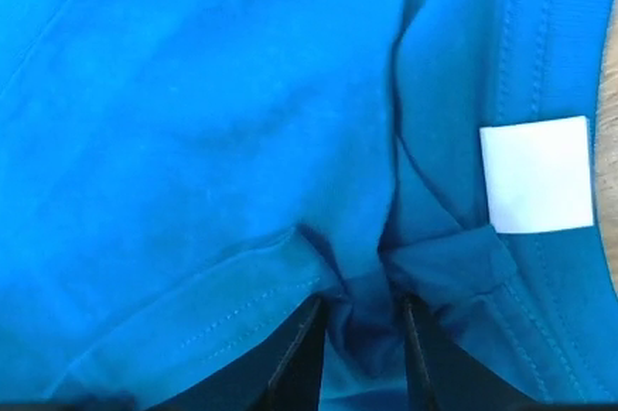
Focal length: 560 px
[INFO] distance, fingertips to the blue cloth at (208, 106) (m): 0.065
[INFO] the white tag left/right from fingers (m; count right as positive): 0.040
[INFO] end effector to the white tag axial (m): 0.011
